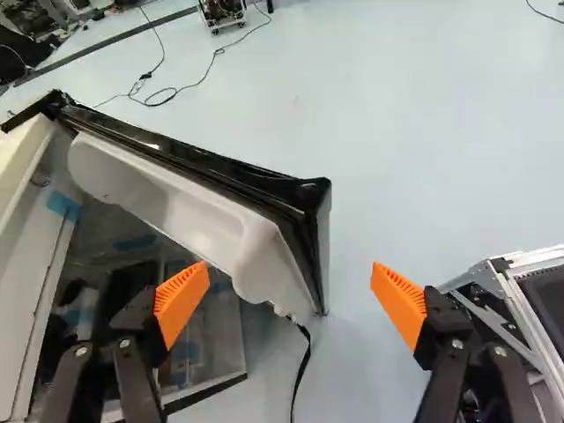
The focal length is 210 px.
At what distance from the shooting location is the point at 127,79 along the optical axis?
226.9 cm

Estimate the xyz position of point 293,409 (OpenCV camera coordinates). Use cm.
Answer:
(0.8, 63.4, 69.6)

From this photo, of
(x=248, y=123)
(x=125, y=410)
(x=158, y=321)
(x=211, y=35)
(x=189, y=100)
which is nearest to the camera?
(x=125, y=410)

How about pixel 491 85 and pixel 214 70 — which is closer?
pixel 491 85

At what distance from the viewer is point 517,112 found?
118.7cm

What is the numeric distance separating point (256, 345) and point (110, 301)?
503 mm

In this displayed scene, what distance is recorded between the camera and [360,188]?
1.091 metres

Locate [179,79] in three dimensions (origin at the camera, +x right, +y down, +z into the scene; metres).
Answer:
(-1.098, -1.388, 2.048)

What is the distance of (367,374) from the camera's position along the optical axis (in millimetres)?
715

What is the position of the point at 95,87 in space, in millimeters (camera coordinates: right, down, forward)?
(-2225, -1515, 2321)

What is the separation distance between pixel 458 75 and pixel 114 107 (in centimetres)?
292.6

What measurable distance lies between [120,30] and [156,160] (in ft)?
16.639

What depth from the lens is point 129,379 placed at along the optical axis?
8.7cm

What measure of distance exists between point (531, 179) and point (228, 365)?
156.8cm

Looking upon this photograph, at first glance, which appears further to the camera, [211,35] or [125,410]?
[211,35]

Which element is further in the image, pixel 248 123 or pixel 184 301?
pixel 248 123

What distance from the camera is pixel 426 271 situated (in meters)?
0.848

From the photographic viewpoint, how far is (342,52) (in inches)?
71.19

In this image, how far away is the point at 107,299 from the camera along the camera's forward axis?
58.0 centimetres

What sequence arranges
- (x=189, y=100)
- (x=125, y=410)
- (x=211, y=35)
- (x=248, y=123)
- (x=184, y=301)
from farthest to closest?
1. (x=211, y=35)
2. (x=189, y=100)
3. (x=248, y=123)
4. (x=184, y=301)
5. (x=125, y=410)

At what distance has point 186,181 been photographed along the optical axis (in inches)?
8.84

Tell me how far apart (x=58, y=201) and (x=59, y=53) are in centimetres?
542.0

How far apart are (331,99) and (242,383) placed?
1.711m
